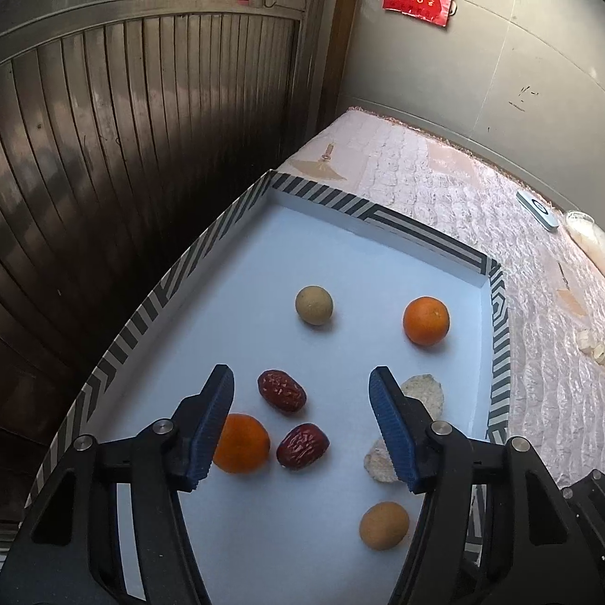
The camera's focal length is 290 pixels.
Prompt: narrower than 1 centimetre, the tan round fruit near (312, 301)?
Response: nope

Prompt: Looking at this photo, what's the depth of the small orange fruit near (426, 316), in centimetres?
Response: The small orange fruit near (426, 316) sits about 17.5 centimetres away.

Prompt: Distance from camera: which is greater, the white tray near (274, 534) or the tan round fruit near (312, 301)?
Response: The tan round fruit.

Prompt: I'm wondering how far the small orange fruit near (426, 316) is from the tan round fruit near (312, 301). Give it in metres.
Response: The distance is about 0.075 metres.

